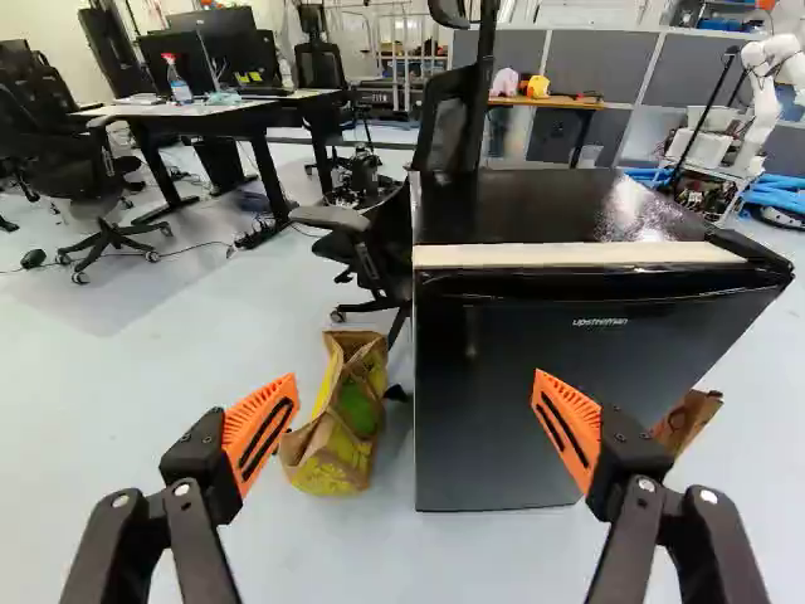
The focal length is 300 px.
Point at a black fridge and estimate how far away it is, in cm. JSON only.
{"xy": [574, 276], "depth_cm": 34.2}
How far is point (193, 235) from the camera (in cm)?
219.4
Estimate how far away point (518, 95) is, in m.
2.376
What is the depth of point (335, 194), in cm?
239.9
